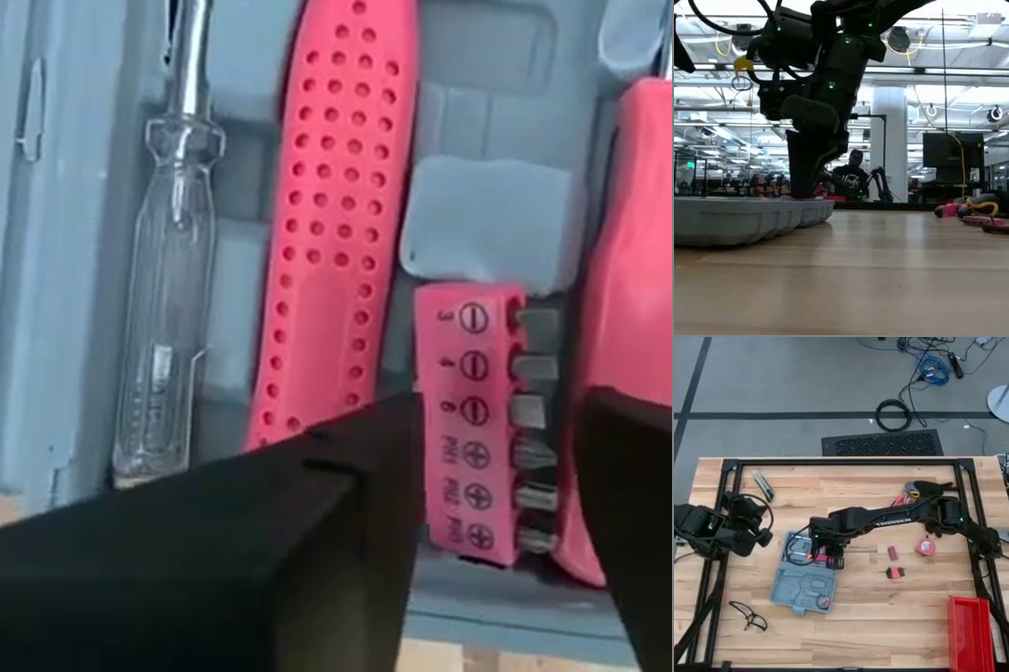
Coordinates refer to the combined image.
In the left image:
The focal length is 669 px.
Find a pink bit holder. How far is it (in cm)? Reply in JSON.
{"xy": [487, 415], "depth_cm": 10.5}
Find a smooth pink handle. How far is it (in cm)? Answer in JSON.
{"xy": [651, 241], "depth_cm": 10.6}
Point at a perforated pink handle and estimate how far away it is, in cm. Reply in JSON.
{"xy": [332, 177], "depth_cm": 10.9}
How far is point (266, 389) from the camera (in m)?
0.110
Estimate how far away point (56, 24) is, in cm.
11.2
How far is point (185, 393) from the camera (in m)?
0.115
